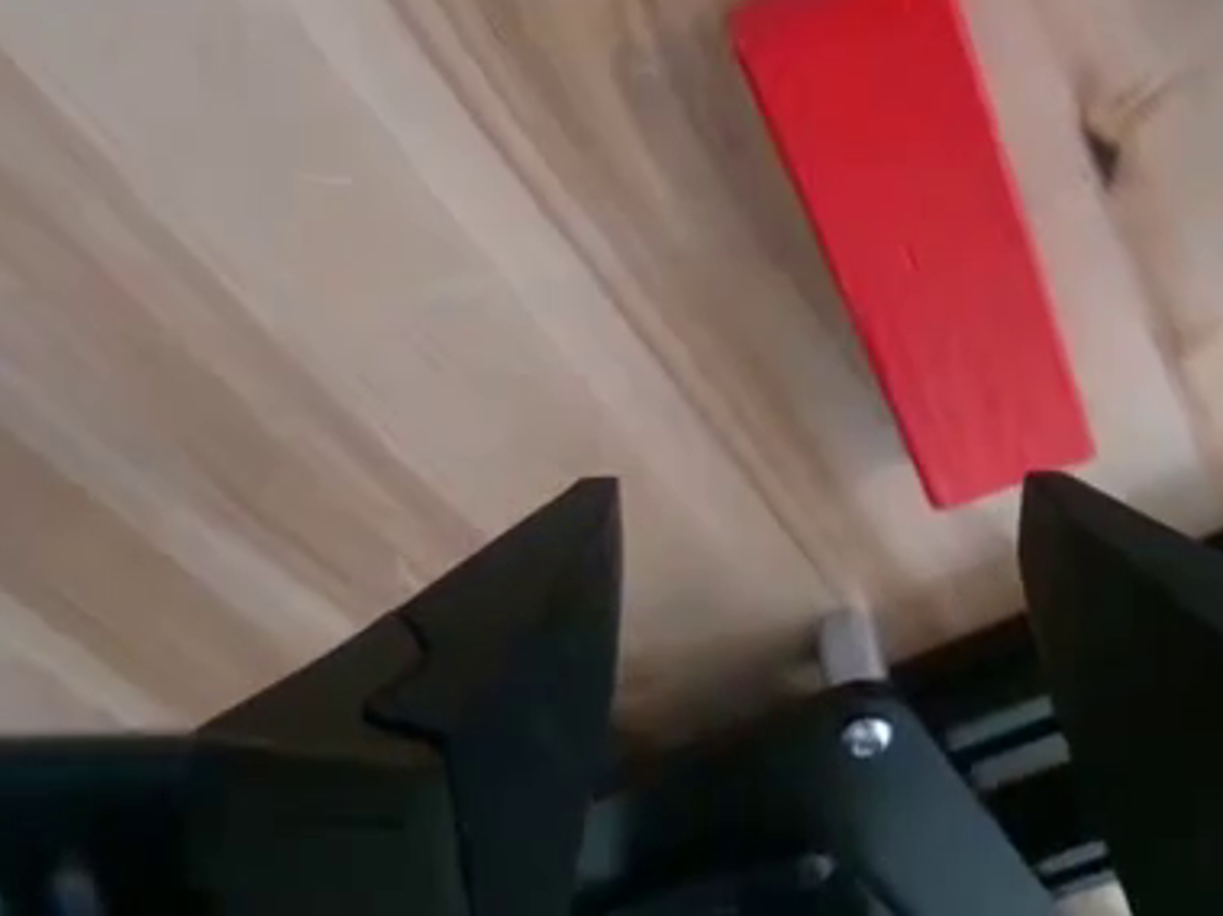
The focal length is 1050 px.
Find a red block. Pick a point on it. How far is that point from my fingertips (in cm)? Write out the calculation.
Where the fingertips would meet: at (835, 513), depth: about 10.9 cm
Red block: at (911, 214), depth: about 15.0 cm
Forward = object depth - fingertip depth = 15.0 - 10.9 = 4.1 cm
Right of the fingertips: about 1.5 cm
Down from the fingertips: about -3.6 cm
Total distance = sqrt(forward^2 + right^2 + down^2) = sqrt(4.1^2 + 1.5^2 + (-3.6)^2) = 5.7 cm
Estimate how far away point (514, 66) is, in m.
0.150
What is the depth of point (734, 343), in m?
0.178
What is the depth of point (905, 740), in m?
0.200
